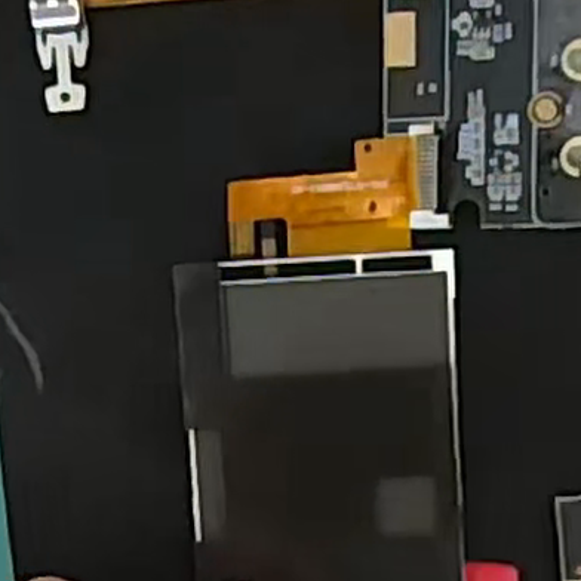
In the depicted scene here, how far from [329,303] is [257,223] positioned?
0.055 ft

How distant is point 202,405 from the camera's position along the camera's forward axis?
16.7 centimetres

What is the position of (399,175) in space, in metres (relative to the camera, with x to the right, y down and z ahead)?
(0.017, -0.017, 0.165)

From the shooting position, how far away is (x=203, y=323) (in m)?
0.166

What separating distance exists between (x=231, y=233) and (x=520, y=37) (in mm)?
52

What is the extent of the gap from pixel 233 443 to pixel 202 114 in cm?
5.2

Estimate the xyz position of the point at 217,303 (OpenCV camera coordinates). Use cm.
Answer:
(-1.1, 0.2, 16.5)

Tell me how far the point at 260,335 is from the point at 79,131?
0.144 feet

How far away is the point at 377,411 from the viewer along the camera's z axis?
6.63 inches

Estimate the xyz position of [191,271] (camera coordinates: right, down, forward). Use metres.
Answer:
(-0.015, -0.003, 0.165)

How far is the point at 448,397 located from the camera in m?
0.167

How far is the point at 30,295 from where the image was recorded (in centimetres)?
17.1

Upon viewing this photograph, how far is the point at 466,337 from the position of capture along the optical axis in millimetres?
168

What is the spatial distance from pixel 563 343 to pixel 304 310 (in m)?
0.040

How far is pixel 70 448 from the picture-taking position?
17.2 centimetres

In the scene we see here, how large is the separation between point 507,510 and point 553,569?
1.2cm

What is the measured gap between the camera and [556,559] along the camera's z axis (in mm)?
168

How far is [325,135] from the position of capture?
0.165 m
